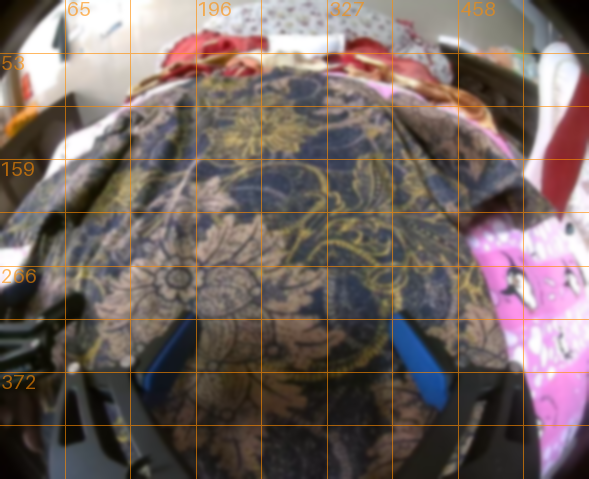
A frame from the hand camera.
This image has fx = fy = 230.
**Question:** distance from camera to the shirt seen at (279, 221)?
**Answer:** The shirt seen at (279, 221) sits 0.135 metres from the camera.

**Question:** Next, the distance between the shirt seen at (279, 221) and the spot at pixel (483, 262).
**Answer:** The direct distance between the shirt seen at (279, 221) and the spot at pixel (483, 262) works out to 0.160 metres.

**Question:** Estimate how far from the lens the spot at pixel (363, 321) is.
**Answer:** Seen from the camera, the spot at pixel (363, 321) lies at a depth of 0.101 metres.

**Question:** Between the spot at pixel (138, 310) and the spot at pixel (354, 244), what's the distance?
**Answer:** The vector from the spot at pixel (138, 310) to the spot at pixel (354, 244) has a length of 0.127 metres.

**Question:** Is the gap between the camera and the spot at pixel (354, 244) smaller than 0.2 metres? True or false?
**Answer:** True

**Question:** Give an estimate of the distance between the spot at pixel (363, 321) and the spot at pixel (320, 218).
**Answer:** The Euclidean distance from the spot at pixel (363, 321) to the spot at pixel (320, 218) measures 0.065 metres.

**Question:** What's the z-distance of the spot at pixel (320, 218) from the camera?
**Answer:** The spot at pixel (320, 218) has a depth from the camera of 0.135 metres.

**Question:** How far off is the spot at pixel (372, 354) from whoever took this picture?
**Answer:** The camera is separated from the spot at pixel (372, 354) by 0.091 metres.

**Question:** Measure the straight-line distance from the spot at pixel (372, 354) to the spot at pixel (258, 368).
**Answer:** A straight line from the spot at pixel (372, 354) to the spot at pixel (258, 368) would be 0.052 metres long.

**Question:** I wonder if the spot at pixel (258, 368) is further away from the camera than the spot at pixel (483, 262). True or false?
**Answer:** False

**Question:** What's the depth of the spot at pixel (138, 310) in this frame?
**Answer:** Relative to the camera, the spot at pixel (138, 310) sits at a depth of 0.100 metres.

